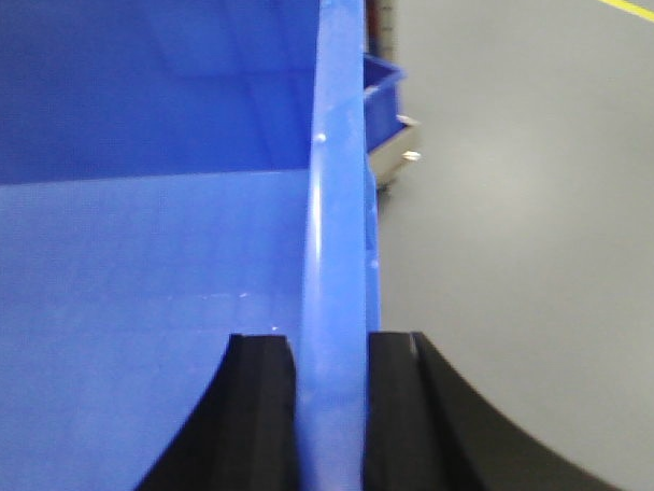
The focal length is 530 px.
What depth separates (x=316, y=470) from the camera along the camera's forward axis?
10.1cm

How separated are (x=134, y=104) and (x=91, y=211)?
9.3 centimetres

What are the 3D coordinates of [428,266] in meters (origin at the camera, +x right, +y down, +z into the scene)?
(0.277, 0.057, 1.456)

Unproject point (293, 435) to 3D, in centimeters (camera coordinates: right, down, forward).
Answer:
(-0.6, 3.4, 9.6)

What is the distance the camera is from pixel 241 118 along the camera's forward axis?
11.83 inches

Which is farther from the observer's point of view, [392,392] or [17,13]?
[17,13]

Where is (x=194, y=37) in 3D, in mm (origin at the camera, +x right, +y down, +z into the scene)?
(-68, -107, 270)

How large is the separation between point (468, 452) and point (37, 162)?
0.355m

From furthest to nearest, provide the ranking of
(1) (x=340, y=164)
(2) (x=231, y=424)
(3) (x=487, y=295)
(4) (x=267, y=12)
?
(3) (x=487, y=295) > (4) (x=267, y=12) > (1) (x=340, y=164) > (2) (x=231, y=424)

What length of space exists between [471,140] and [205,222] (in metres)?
1.474

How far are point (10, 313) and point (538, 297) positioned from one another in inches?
50.81

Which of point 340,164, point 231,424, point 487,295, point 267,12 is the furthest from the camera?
point 487,295

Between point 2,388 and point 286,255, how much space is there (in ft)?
0.576

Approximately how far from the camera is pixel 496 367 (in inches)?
48.81

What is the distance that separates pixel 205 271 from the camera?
323 millimetres

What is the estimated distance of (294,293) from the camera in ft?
1.015

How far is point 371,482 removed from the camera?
85mm

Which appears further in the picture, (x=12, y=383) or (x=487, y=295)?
(x=487, y=295)

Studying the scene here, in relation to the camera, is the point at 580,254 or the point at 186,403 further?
the point at 580,254

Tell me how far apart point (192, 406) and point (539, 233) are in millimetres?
1406

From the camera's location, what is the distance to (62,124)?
12.73 inches

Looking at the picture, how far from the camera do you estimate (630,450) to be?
113.1 centimetres

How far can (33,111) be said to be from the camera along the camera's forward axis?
318 mm
